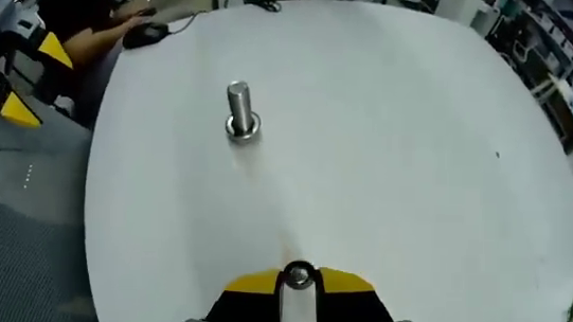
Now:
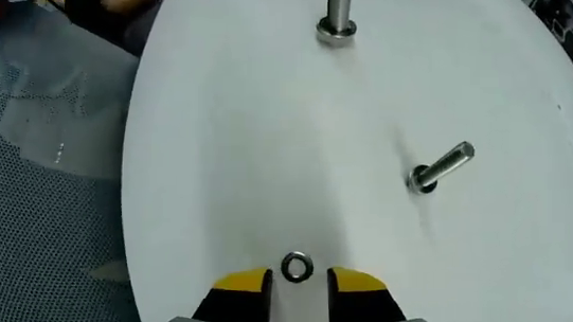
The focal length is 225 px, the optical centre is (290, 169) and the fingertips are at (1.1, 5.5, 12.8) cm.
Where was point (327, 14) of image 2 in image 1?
[233, 116]
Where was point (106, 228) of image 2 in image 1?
[70, 268]
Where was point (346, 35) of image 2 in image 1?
[251, 133]
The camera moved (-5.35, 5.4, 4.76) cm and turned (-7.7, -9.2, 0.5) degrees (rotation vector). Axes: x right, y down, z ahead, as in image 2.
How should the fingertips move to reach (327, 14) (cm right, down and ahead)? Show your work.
In image 1: (233, 116)
Lens distortion: too large to triangulate
Estimated depth ~ 15.6 cm
Right of the camera ~ 3.2 cm
Down from the camera ~ -13.3 cm
Offset = (right, down, depth) - fingertips = (3.2, -13.3, 15.6) - (1.1, 5.5, 12.8) = (2.1, -18.8, 2.8) cm
Between the fingers? no
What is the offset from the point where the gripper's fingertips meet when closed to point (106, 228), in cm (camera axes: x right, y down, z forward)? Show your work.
In image 1: (70, 268)
Lens distortion: too large to triangulate
Estimated depth ~ 14.8 cm
Right of the camera ~ -16.8 cm
Down from the camera ~ 5.3 cm
Offset = (right, down, depth) - fingertips = (-16.8, 5.3, 14.8) - (1.1, 5.5, 12.8) = (-17.9, -0.2, 2.0) cm
Between the fingers? no
